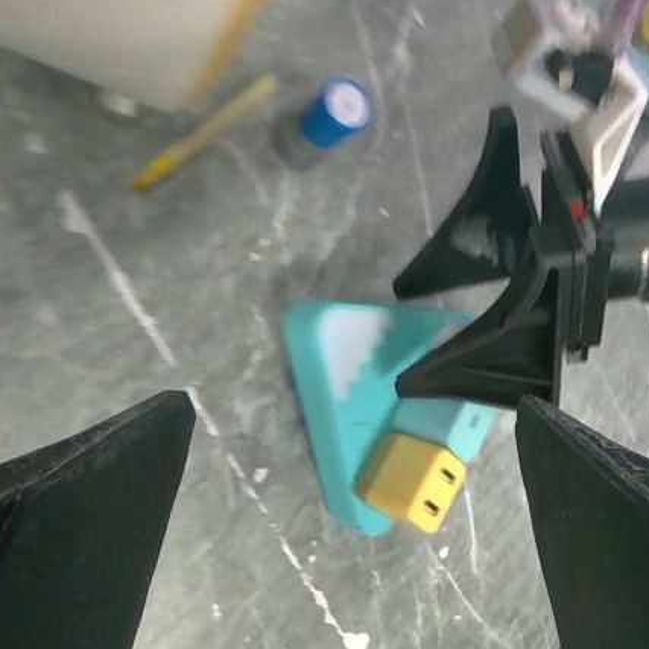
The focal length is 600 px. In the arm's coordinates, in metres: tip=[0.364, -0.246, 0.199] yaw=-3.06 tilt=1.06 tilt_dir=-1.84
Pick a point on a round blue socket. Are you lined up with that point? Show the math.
Round blue socket: at (341, 111)
Spot straight below the gripper: (195, 403)
Error right in the image ≈ 0.050 m
Error up in the image ≈ 0.143 m
Image right, in the arm's axes = (cos(yaw), sin(yaw)) = (cos(-3.06), sin(-3.06)) = (-0.997, -0.082)
Image up, in the arm's axes = (-sin(yaw), cos(yaw)) = (0.082, -0.997)
Move = error right * image right + error up * image up = 0.050 * (-0.997, -0.082) + 0.143 * (0.082, -0.997) = (-0.038, -0.147) m
Goal = tip + move = (0.364, -0.246) + (-0.038, -0.147) = (0.326, -0.393) m
Length of the move = sqrt((-0.038)^2 + (-0.147)^2) = 0.152 m
Lined up (within 0.02 m)? 0.152 >= 0.02, so no
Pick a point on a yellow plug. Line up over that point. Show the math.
Yellow plug: at (412, 479)
Spot straight below the gripper: (195, 403)
Error right in the image ≈ 0.092 m
Error up in the image ≈ -0.037 m
Image right, in the arm's axes = (cos(yaw), sin(yaw)) = (cos(-3.06), sin(-3.06)) = (-0.997, -0.082)
Image up, in the arm's axes = (-sin(yaw), cos(yaw)) = (0.082, -0.997)
Move = error right * image right + error up * image up = 0.092 * (-0.997, -0.082) + (-0.037) * (0.082, -0.997) = (-0.095, 0.029) m
Goal = tip + move = (0.364, -0.246) + (-0.095, 0.029) = (0.269, -0.217) m
Length of the move = sqrt((-0.095)^2 + 0.029^2) = 0.099 m
Already lined up (within 0.02 m)? 0.099 >= 0.02, so no
